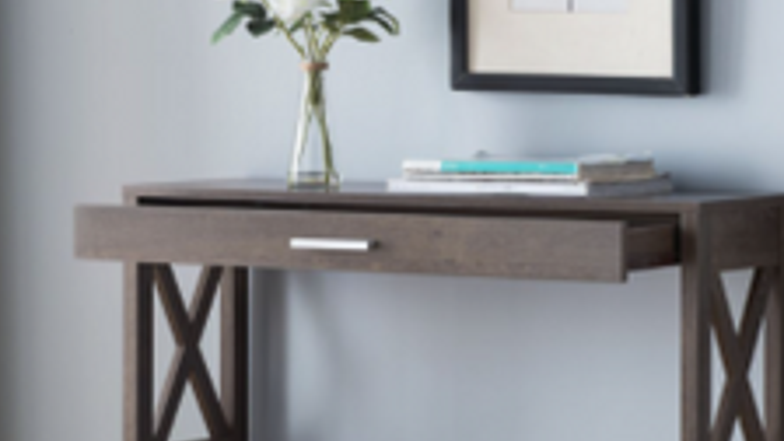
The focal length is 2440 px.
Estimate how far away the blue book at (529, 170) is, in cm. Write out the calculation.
Edges: (400, 170), (654, 167)
Real size ≈ 35.7 cm
Size in the image = √((654 - 400)² + (170 - 167)²) = 254 px
Distance = focal length × real size / size in the image = 2440 × 35.7 / 254 = 342.9 cm
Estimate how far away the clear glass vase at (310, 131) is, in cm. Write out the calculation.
Edges: (313, 60), (313, 184)
Real size ≈ 18.7 cm
Size in the image = 184 - 60 = 124 px
Distance = focal length × real size / size in the image = 2440 × 18.7 / 124 = 368.0 cm
